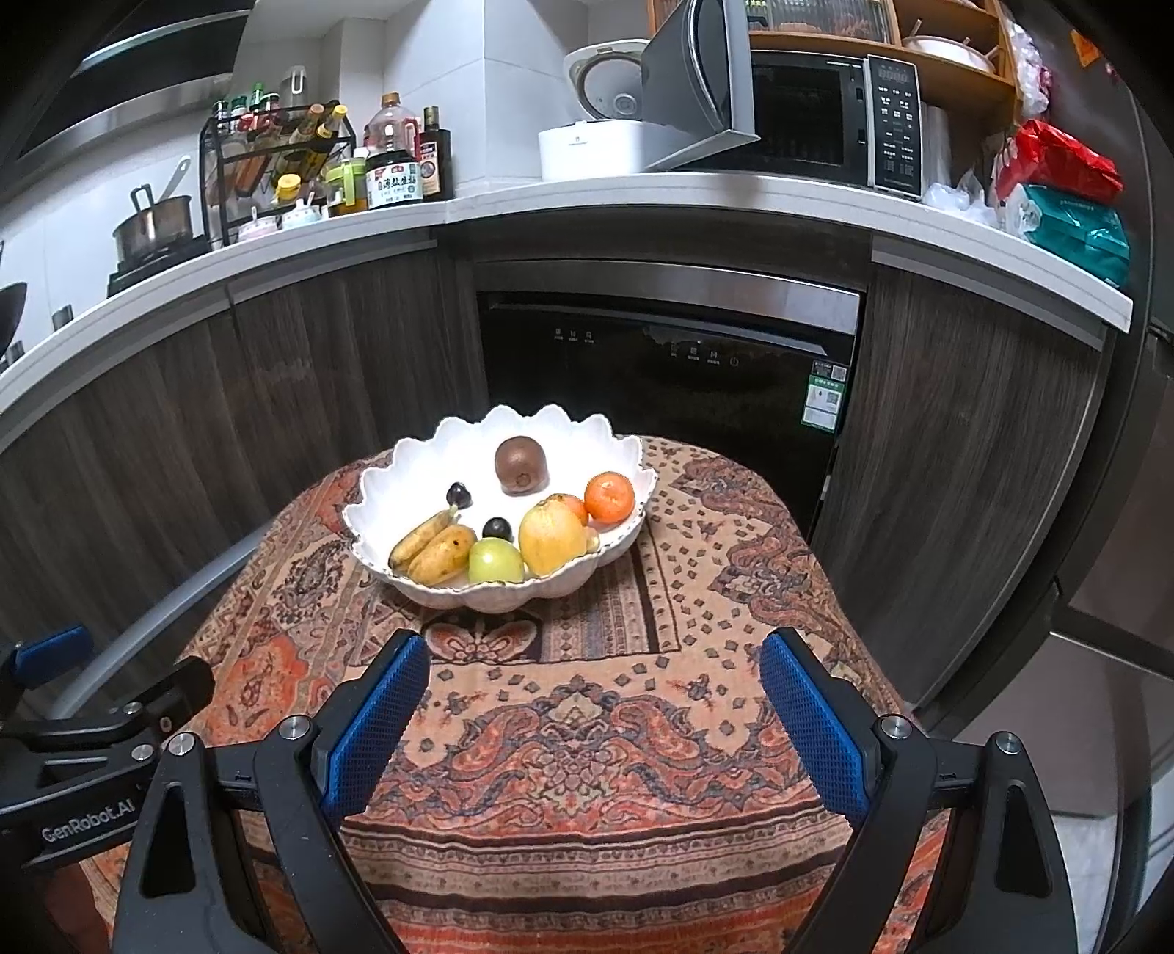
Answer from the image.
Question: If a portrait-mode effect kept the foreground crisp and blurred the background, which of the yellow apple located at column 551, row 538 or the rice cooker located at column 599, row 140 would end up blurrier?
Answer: The rice cooker

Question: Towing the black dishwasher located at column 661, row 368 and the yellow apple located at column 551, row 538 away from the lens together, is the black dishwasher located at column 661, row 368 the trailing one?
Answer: No

